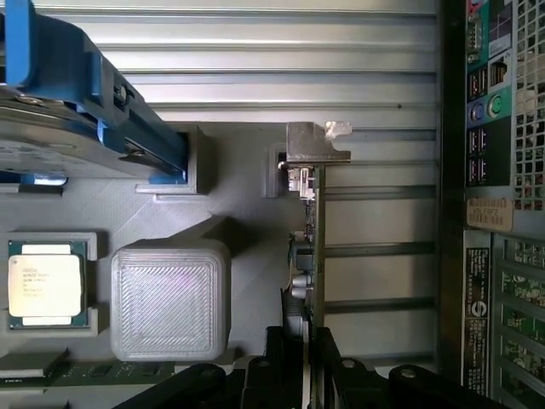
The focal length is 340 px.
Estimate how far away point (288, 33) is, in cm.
22.5
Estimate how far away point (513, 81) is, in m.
0.174
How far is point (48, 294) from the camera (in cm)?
19.9
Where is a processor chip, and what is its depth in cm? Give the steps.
Pixel: (44, 281)
Edges: (45, 255), (45, 316)
Size in pixels = 316 - 255 = 61 px
Actual size ≈ 3.7 cm
Depth = focal length × actual size / size in pixels = 340 × 3.7 / 61 = 20.6 cm
